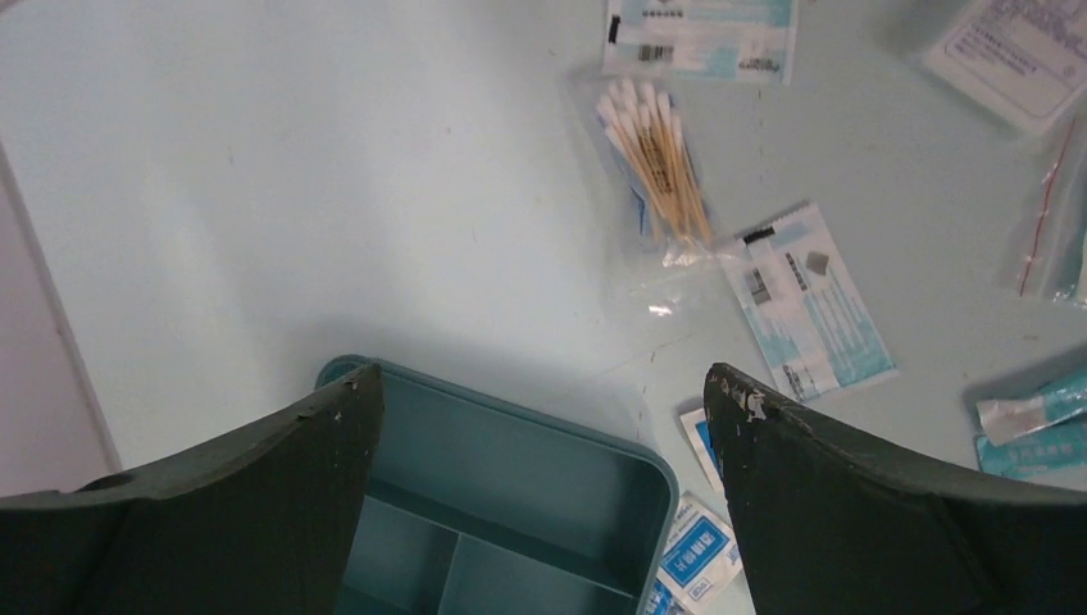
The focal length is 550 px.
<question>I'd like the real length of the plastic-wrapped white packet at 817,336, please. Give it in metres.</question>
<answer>0.099 metres</answer>
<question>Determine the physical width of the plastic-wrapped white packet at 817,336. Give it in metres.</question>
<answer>0.058 metres</answer>
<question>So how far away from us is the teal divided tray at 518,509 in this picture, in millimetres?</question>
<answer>328 millimetres</answer>
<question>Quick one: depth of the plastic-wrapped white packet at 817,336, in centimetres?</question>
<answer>30.0 centimetres</answer>
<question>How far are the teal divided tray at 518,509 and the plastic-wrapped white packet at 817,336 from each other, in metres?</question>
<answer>0.197 metres</answer>
